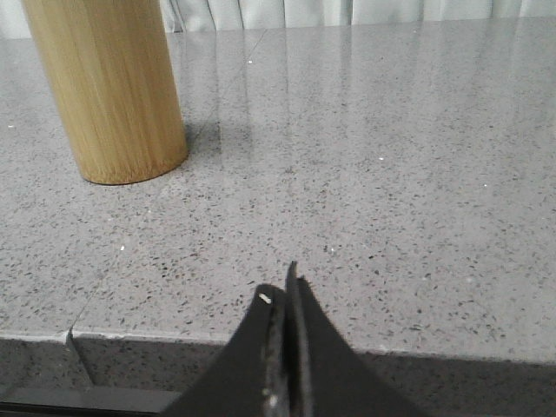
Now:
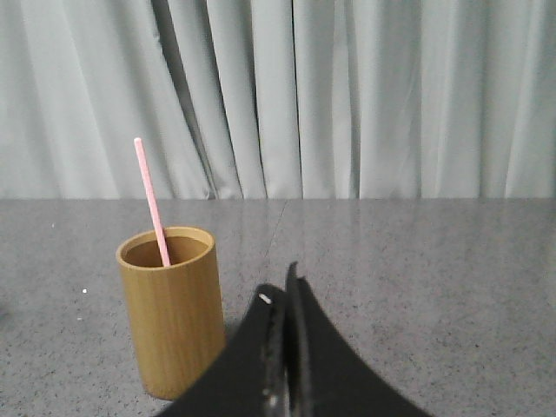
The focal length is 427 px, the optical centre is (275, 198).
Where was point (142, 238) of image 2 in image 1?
out of view
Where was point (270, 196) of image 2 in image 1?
[247, 27]
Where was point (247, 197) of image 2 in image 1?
[219, 28]
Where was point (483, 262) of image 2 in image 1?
[496, 65]
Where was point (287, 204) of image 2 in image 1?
[267, 32]
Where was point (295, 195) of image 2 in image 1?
[277, 25]
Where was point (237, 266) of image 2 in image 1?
[205, 81]
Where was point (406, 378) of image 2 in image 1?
[403, 158]
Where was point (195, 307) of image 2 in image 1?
[128, 53]
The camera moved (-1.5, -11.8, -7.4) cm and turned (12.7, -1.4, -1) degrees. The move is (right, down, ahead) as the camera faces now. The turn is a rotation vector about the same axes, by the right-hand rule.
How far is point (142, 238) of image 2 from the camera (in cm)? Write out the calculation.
In image 1: out of view, so can't triangulate
Depth ≈ 39.2 cm
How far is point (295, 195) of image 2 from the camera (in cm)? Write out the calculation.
In image 1: (277, 25)
Lens distortion: small
Corrected for the turn = (277, 25) rotated by (-12.7, 1.4, 1) degrees = (289, 128)
Shift in y = 128 - 195 = -67 px
Pixels from centre = 128 - 198 = -70 px
Depth = (focal length · move down - pixels from centre · move ahead) / shift = (427 · (-11.8) - (-70) · (-7.4)) / (-67) = (-5038.6 - 518) / (-67) = -5556.6 / (-67) = 82.9 cm
